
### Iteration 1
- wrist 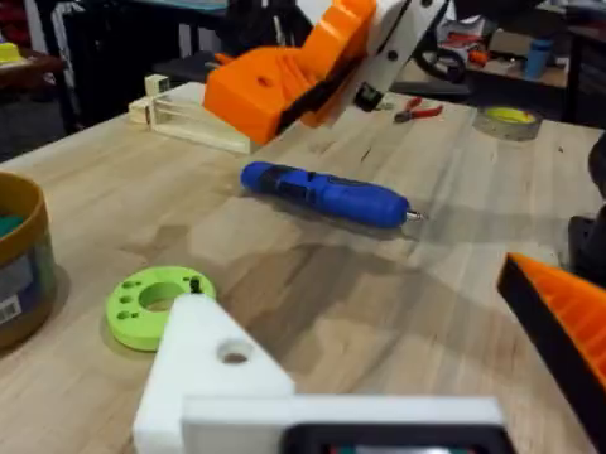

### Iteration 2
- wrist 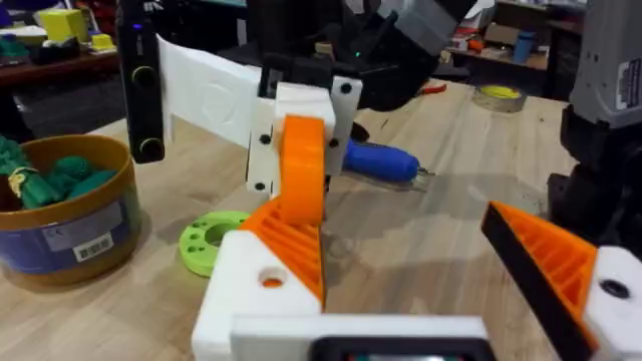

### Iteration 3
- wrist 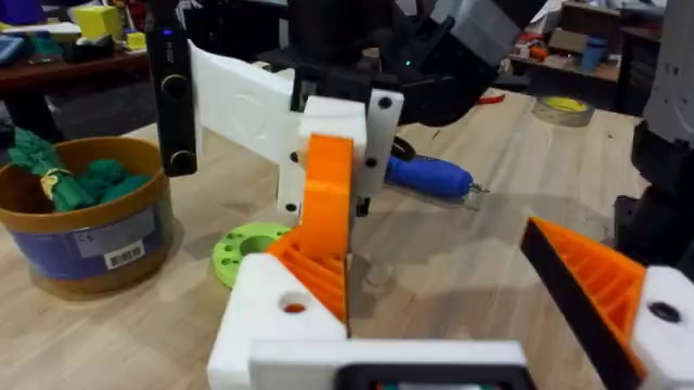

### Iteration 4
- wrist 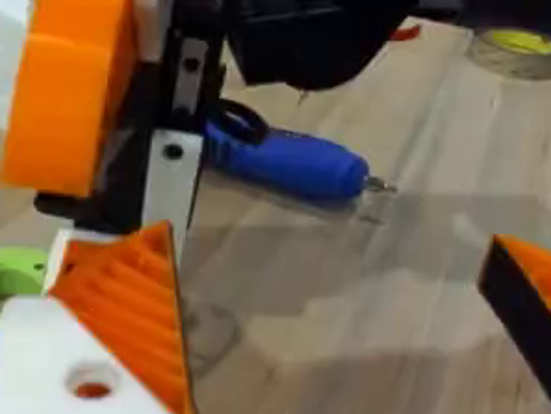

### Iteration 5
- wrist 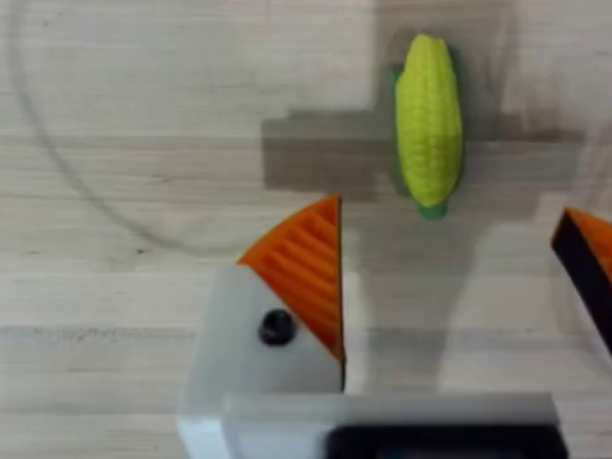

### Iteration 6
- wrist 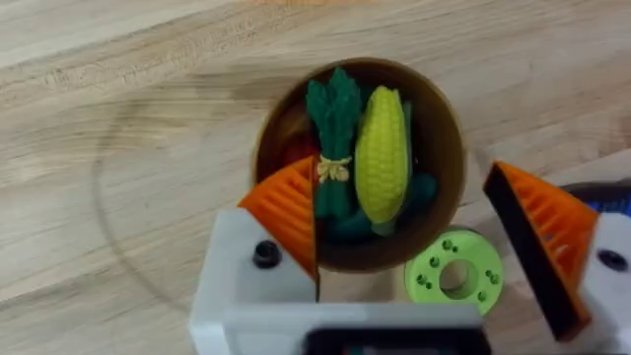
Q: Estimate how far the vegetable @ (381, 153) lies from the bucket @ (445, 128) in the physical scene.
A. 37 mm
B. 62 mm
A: B.
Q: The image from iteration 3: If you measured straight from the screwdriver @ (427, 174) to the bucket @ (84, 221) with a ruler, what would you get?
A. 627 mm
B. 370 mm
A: B.
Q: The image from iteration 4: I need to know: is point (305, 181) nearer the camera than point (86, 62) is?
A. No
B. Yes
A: A.
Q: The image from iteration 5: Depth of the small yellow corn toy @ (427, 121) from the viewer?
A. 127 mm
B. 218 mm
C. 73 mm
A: B.
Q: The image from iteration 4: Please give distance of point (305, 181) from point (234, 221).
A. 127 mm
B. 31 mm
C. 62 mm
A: C.
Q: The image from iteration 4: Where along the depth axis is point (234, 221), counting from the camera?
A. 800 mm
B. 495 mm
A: B.
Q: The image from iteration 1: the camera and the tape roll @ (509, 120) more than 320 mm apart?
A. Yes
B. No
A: A.
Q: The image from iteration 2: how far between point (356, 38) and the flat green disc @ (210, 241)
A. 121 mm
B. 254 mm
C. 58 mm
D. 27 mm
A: B.
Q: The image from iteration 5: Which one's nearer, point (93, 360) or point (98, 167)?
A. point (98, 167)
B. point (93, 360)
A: A.
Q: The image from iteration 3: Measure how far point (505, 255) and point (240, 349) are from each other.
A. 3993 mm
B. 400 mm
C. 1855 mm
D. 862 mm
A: B.
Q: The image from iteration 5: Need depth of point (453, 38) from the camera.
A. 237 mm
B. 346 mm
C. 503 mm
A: A.
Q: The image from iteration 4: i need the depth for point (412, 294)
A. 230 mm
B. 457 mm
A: B.
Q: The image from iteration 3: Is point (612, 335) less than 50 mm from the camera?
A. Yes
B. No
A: B.
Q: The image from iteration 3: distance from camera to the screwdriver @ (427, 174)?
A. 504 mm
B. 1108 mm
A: A.
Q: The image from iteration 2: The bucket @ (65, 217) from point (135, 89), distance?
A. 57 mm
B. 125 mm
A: B.
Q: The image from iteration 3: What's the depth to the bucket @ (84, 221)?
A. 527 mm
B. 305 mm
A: B.
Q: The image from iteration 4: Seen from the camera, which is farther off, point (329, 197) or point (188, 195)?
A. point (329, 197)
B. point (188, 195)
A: A.
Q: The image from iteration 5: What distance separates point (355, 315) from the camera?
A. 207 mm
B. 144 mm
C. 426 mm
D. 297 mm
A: D.
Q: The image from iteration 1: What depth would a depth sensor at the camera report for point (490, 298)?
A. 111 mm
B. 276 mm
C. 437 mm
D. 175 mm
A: C.
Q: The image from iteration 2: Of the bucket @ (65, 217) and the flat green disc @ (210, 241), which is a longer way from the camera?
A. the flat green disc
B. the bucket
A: A.
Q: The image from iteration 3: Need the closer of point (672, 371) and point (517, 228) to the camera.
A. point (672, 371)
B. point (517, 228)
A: A.
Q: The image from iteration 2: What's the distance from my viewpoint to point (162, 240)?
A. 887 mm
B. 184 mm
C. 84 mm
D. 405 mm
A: D.
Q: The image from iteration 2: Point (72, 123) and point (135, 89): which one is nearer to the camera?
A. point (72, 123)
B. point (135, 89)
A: B.
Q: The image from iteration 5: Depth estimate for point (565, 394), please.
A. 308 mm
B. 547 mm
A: A.
